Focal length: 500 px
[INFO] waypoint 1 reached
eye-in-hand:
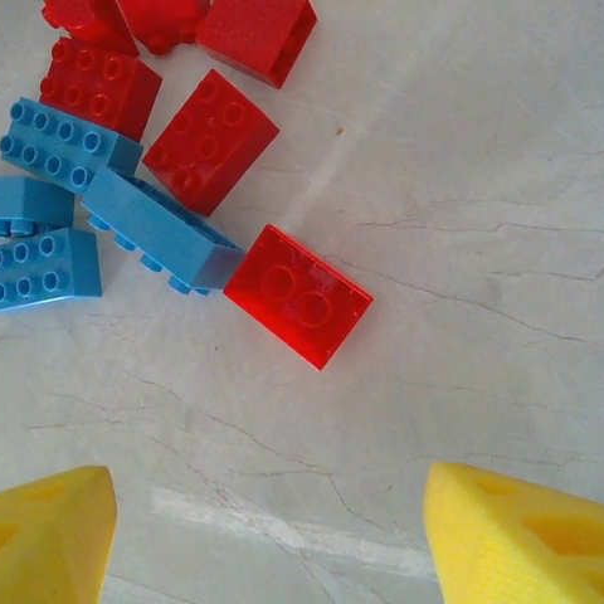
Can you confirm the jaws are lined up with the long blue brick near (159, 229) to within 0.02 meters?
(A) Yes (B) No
(B) No
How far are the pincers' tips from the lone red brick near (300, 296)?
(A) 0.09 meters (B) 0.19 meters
(A) 0.09 meters
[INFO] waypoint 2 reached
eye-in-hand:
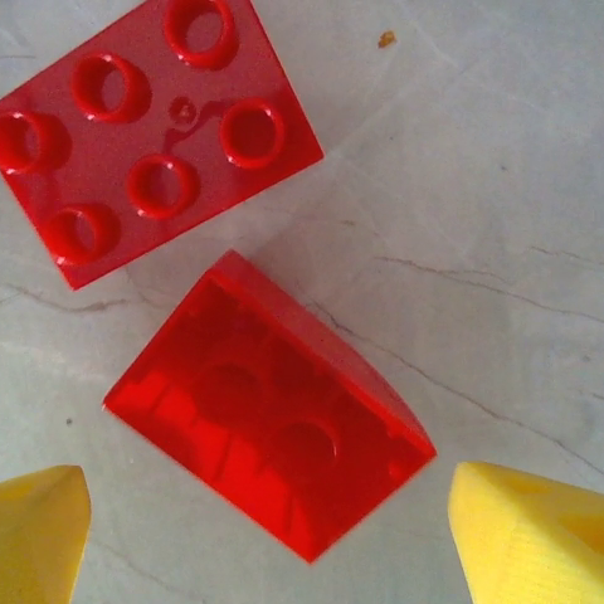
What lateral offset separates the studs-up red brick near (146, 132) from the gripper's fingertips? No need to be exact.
0.02 meters to the left.
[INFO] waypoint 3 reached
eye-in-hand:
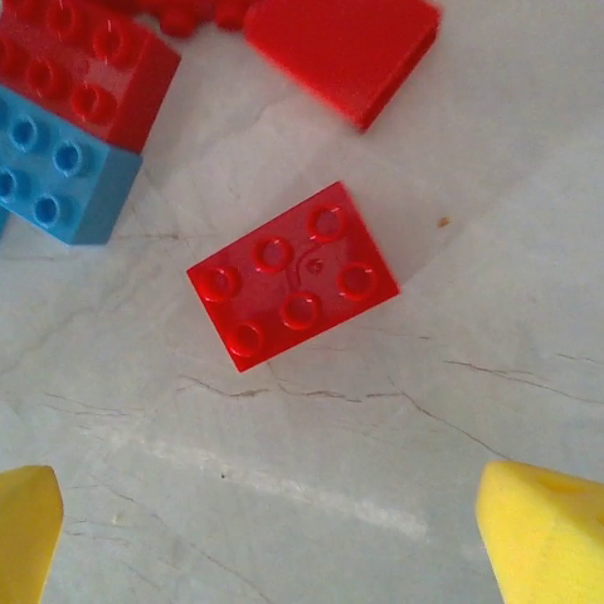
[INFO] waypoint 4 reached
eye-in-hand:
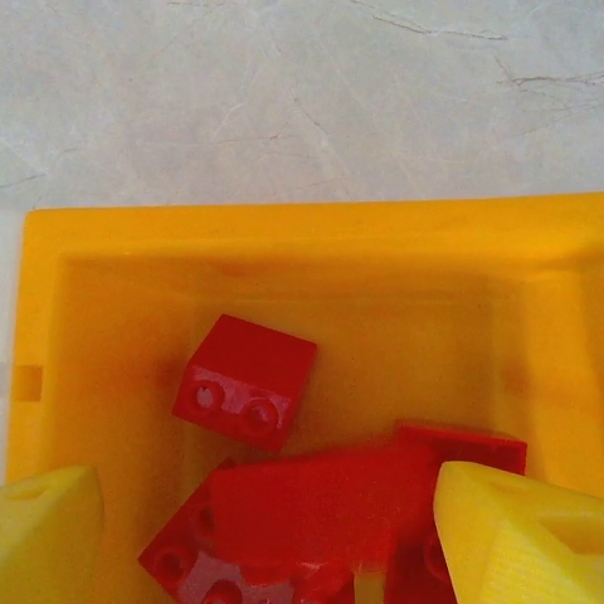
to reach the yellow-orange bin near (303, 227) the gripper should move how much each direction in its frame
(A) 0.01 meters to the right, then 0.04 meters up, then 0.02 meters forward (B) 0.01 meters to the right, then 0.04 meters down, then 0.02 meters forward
(A) 0.01 meters to the right, then 0.04 meters up, then 0.02 meters forward
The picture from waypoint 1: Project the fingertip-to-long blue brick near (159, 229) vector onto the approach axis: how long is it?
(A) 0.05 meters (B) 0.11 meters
(B) 0.11 meters
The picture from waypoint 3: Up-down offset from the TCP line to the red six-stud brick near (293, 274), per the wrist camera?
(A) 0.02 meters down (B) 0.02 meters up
(B) 0.02 meters up
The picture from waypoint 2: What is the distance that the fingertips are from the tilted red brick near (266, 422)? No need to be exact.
0.02 meters.
